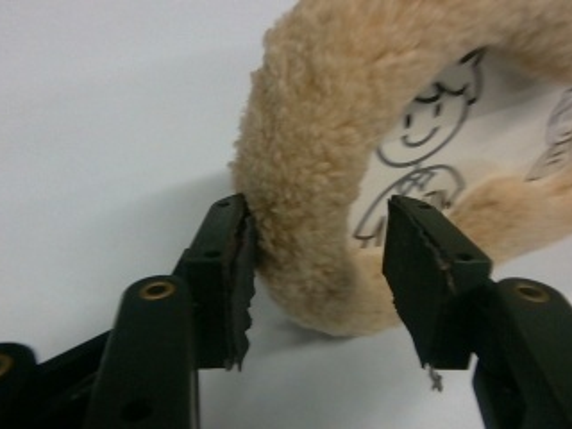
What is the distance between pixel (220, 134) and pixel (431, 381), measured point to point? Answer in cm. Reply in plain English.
As the crow flies, pixel (220, 134) to pixel (431, 381) is 15.8 cm.
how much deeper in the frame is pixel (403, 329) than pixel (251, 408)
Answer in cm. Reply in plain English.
Pixel (403, 329) is farther from the camera than pixel (251, 408) by 2.3 cm.
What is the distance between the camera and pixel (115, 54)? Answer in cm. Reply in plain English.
The z-distance from the camera to pixel (115, 54) is 25.3 cm.
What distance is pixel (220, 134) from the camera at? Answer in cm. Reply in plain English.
Relative to the camera, pixel (220, 134) sits at a depth of 21.7 cm.
